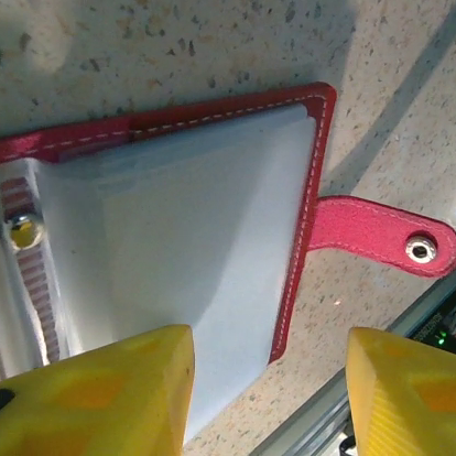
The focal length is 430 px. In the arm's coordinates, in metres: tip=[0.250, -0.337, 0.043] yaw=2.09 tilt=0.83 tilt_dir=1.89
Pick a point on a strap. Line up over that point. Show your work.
Strap: at (386, 238)
Spot straight below the gripper: (204, 295)
Offset right in the image ≈ 0.064 m
Offset up in the image ≈ -0.015 m, after correcting for the viewing angle (in raw pixels, the point is above the landing spot)
Image right, in the arm's axes = (cos(yaw), sin(yaw)) = (cos(2.09), sin(2.09)) = (-0.496, 0.868)
Image up, in the arm's axes = (-sin(yaw), cos(yaw)) = (-0.868, -0.496)
Move = offset right · image right + offset up · image up = 0.064 · (-0.496, 0.868) + (-0.015) · (-0.868, -0.496) = (-0.019, 0.063) m
Goal = tip + move = (0.250, -0.337) + (-0.019, 0.063) = (0.231, -0.274) m
Distance to move = √((-0.019)² + 0.063²) = 0.066 m
Lined up before the move (within 0.02 m)? 0.066 ≥ 0.02, so no
